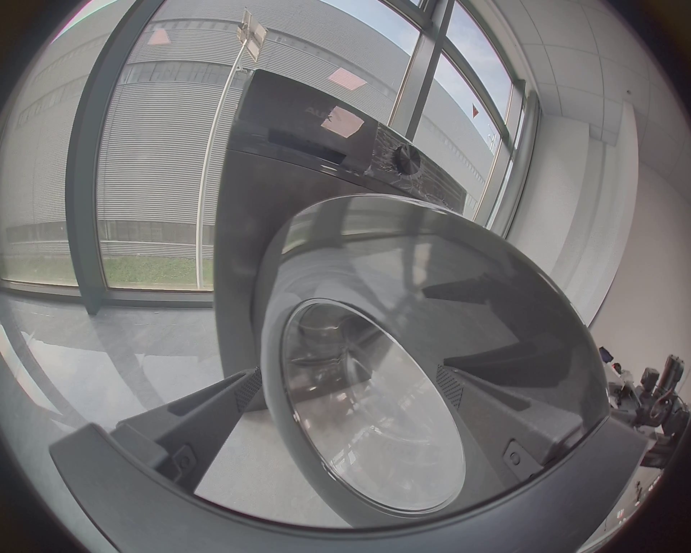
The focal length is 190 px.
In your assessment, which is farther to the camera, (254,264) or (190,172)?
(190,172)

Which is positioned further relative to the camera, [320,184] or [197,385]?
[197,385]

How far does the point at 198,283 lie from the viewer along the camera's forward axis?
0.813 metres

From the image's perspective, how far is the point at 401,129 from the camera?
0.815 m

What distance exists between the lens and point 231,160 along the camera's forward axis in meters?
0.198

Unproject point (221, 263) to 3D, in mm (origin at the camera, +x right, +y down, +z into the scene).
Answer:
(-189, -19, 258)

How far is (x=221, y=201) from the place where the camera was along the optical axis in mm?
216

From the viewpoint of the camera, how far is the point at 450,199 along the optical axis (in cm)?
42.6

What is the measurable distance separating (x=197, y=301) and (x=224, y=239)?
0.812 m

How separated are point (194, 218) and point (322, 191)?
0.767m

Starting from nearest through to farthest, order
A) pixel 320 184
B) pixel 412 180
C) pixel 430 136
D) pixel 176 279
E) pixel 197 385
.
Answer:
1. pixel 320 184
2. pixel 412 180
3. pixel 197 385
4. pixel 176 279
5. pixel 430 136

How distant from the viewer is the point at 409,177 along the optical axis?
12.98 inches

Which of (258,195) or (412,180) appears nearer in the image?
(258,195)

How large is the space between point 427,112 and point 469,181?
2.652 feet

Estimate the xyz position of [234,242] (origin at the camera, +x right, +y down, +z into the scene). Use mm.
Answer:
(-164, -50, 254)

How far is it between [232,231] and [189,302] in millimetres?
833

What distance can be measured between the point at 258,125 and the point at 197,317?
928 mm

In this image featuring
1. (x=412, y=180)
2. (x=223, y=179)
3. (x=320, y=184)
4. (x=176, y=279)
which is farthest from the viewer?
(x=176, y=279)

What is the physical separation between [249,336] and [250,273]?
142 millimetres

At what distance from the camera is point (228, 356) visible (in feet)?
1.128

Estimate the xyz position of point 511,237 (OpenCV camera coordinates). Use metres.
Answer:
(1.942, -0.454, 1.688)

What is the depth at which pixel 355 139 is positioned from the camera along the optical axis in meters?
0.252

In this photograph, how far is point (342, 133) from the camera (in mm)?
238
